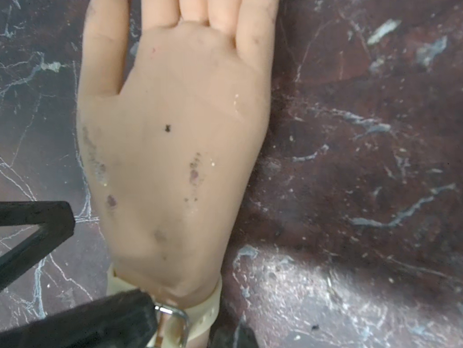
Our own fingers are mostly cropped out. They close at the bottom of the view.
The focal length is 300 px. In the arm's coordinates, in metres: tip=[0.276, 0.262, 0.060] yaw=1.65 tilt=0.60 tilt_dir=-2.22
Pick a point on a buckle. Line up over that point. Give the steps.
Buckle: at (176, 313)
Where the gripper would land: (283, 281)
Error right in the picture ≈ -0.028 m
Error up in the picture ≈ -0.001 m
Picture right, in the arm's axes = (cos(yaw), sin(yaw)) = (cos(1.65), sin(1.65)) = (-0.079, 0.997)
Picture up, in the arm's axes = (-sin(yaw), cos(yaw)) = (-0.997, -0.079)
Move = error right × picture right + error up × picture up = -0.028 × (-0.079, 0.997) + (-0.001) × (-0.997, -0.079) = (0.003, -0.028) m
New position = tip + move = (0.276, 0.262) + (0.003, -0.028) = (0.279, 0.234) m
Length of the move = √(0.003² + (-0.028)²) = 0.028 m
Lined up before moving (within 0.02 m)? 0.028 ≥ 0.02, so no
